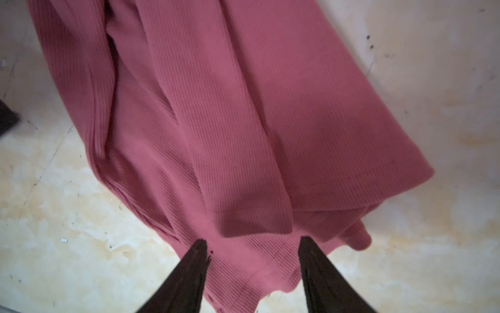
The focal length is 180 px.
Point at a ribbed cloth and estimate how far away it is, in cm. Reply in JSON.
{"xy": [245, 140], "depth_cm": 9.7}
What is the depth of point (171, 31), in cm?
9.2
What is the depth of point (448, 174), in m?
0.108
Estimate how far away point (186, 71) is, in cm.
9.4
